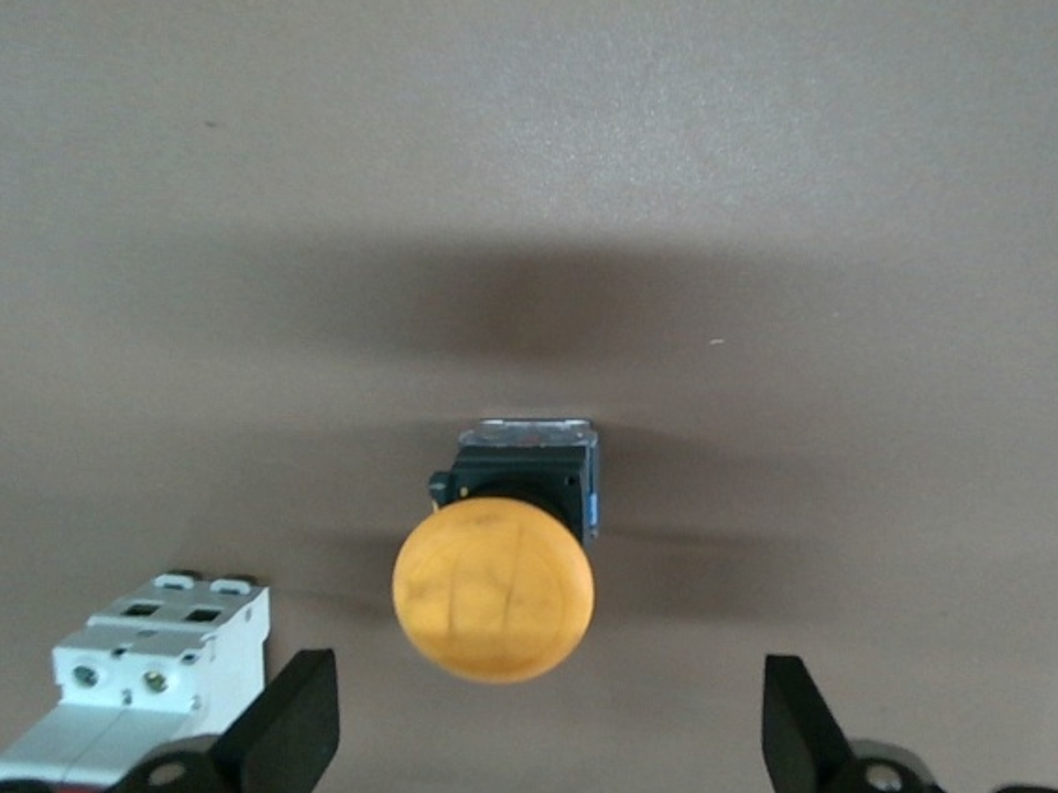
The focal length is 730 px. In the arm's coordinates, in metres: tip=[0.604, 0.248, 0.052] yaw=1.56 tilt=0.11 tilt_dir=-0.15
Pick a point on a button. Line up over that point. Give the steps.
Button: pixel (494, 589)
Where the gripper would land: (570, 564)
Offset right in the image: about -0.009 m
Offset up in the image: about 0.032 m, after correcting for the viewing angle (in raw pixels, the point is below the landing spot)
Image right, in the arm's axes = (cos(yaw), sin(yaw)) = (cos(1.56), sin(1.56)) = (0.011, 1.000)
Image up, in the arm's axes = (-sin(yaw), cos(yaw)) = (-1.000, 0.011)
Move = offset right * image right + offset up * image up = -0.009 * (0.011, 1.000) + 0.032 * (-1.000, 0.011) = (-0.032, -0.009) m
New position = tip + move = (0.604, 0.248) + (-0.032, -0.009) = (0.572, 0.239) m
Length of the move = sqrt((-0.032)^2 + (-0.009)^2) = 0.033 m
Lined up before the move (within 0.02 m)? 0.033 >= 0.02, so no
